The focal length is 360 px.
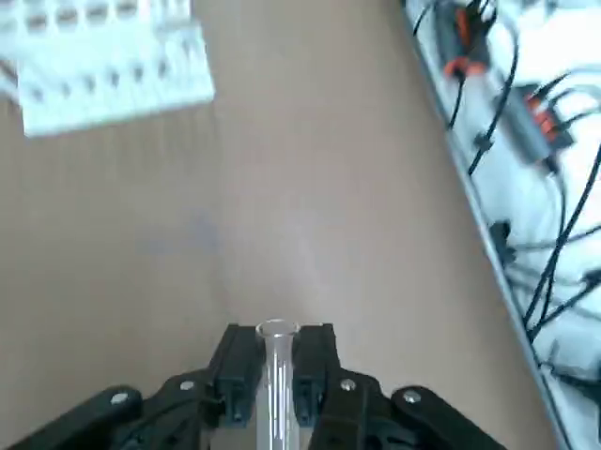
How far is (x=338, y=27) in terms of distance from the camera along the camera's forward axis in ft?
1.522

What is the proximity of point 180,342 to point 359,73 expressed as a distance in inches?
14.70

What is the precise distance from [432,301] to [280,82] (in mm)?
310

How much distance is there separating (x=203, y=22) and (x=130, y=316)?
1.210ft

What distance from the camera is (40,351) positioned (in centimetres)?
36.3

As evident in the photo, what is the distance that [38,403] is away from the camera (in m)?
0.352

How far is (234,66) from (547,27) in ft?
1.309

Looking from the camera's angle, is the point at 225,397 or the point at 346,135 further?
the point at 346,135

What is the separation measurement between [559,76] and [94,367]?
0.623m

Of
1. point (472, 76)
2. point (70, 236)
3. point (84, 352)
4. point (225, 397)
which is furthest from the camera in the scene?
point (472, 76)

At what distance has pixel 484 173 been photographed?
0.417 meters

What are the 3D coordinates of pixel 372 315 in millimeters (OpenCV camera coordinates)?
(72, 91, 379)

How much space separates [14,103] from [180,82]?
0.649 feet

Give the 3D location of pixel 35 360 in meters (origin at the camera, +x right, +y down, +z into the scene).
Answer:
(-0.269, 0.132, 0.361)

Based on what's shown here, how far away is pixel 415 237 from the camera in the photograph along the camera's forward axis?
40.0 centimetres

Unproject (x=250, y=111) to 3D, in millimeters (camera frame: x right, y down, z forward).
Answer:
(-63, -141, 432)

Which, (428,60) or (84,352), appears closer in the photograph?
(84,352)

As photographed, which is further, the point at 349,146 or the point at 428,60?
the point at 428,60

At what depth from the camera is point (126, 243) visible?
39.1 cm

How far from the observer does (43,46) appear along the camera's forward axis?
35.2cm

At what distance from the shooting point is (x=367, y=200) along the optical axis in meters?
0.409

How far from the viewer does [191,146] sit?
0.419 meters

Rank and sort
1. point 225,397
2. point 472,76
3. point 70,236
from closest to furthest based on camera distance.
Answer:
point 225,397 → point 70,236 → point 472,76
